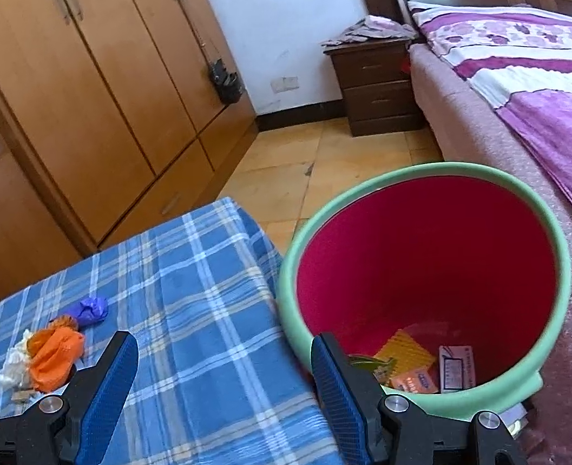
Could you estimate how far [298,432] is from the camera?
0.623 feet

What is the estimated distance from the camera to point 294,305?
0.794 ft

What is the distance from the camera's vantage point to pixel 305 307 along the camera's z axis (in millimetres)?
278

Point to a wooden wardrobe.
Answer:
[73, 41]

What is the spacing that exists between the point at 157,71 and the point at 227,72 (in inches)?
23.29

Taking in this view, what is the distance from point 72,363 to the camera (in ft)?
0.798

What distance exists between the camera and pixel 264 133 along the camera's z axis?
2.246 meters

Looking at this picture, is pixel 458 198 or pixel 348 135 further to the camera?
pixel 348 135

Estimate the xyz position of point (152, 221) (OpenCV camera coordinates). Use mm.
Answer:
(-496, -44, 1178)

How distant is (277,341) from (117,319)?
189 mm

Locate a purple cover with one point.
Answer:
[571,108]

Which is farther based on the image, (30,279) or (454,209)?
(30,279)

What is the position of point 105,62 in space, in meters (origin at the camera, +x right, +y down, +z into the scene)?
(-0.610, -0.624, 0.953)

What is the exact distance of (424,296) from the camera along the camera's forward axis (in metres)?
0.410

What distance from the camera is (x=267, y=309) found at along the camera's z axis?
285mm

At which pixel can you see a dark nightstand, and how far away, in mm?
[376, 86], 1607 mm

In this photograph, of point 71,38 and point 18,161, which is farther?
point 71,38

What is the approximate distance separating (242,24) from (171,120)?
1.007 meters

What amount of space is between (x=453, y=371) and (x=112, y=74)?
4.182ft

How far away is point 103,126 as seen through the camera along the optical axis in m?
0.955
